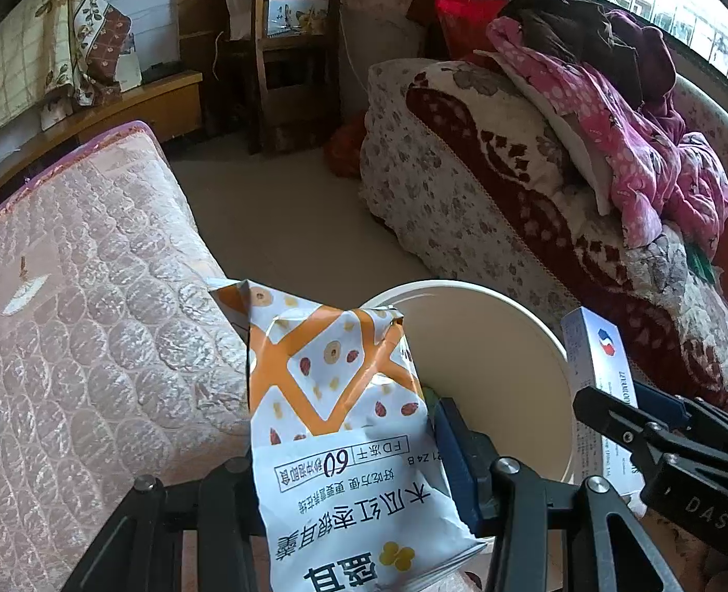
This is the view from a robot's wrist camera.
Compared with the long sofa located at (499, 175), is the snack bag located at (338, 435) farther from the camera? No
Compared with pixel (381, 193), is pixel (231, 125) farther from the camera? Yes
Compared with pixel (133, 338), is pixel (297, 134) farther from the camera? Yes
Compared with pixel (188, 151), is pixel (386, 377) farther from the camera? No
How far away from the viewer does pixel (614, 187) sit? 36.7 cm
